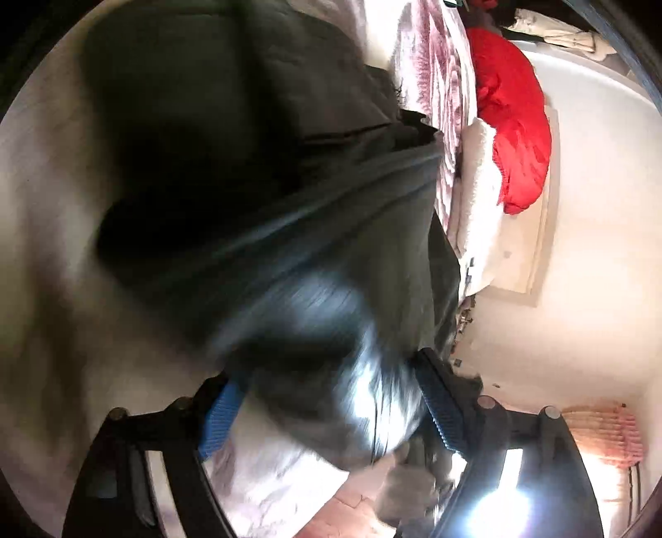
Q1. Is there a red pillow in this image? Answer yes or no.
A1. Yes

